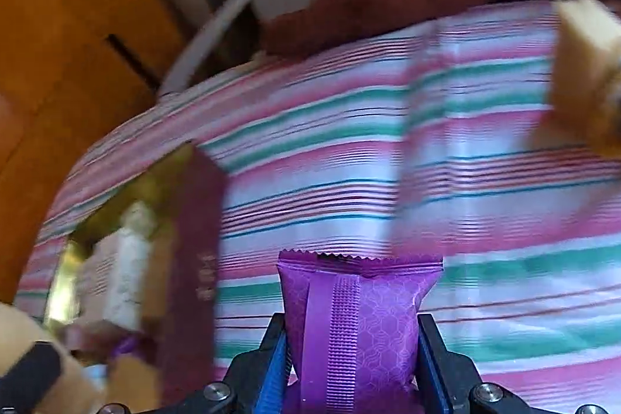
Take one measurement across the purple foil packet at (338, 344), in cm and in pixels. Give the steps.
True size ≈ 3.9 cm
Edge pixels: (286, 343), (418, 346)
Size in the image = √((418 - 286)² + (346 - 343)²) = 132 px
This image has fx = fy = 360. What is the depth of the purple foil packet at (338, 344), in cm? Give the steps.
Depth = focal length · true size / size in the image = 360 · 3.9 / 132 = 10.6 cm
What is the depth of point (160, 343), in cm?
18.7
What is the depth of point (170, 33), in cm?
111.9
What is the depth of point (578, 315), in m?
0.16
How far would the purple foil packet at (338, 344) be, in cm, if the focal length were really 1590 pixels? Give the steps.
Depth = focal length · true size / size in the image = 1590 · 3.9 / 132 = 47.0 cm
